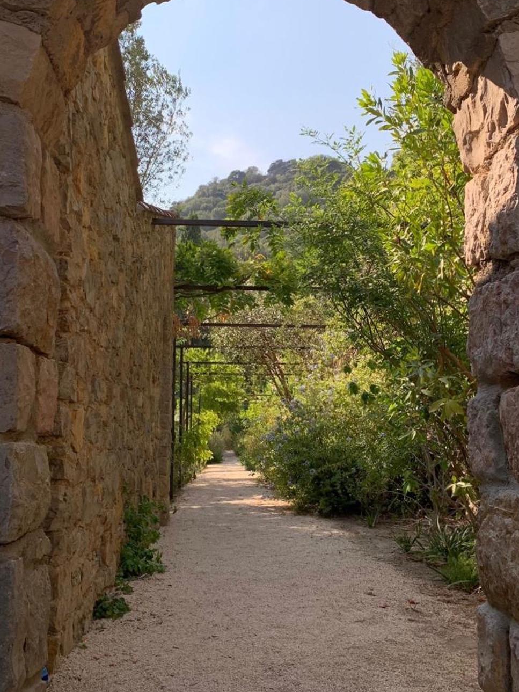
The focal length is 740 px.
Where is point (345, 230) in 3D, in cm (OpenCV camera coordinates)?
(60, -80, 514)

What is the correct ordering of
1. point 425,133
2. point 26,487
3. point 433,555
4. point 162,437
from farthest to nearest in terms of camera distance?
point 162,437, point 433,555, point 425,133, point 26,487

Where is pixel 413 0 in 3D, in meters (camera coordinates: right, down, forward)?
(0.49, -1.10, 2.35)

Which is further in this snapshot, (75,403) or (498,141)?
(75,403)

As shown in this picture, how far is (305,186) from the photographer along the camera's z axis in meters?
5.72

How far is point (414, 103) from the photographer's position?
4338 mm

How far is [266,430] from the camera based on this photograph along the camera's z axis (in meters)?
11.1

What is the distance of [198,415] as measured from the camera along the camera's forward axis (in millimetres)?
13183

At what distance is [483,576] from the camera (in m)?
2.16

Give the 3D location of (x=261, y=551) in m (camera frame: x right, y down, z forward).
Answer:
(0.01, 1.61, 5.89)

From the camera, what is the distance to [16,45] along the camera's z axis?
2.00 meters

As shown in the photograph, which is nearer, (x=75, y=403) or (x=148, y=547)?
(x=75, y=403)

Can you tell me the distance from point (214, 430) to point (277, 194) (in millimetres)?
18541

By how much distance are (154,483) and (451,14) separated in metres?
5.26

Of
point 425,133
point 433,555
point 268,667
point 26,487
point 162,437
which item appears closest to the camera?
point 26,487

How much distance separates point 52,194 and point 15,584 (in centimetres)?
114

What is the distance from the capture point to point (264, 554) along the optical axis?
576 cm

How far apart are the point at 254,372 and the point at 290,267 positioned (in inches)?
268

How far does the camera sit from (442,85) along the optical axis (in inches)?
102

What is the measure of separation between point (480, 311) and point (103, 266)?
253 cm

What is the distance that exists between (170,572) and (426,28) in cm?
393

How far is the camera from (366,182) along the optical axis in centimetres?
504

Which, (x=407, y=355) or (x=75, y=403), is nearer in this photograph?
(x=75, y=403)
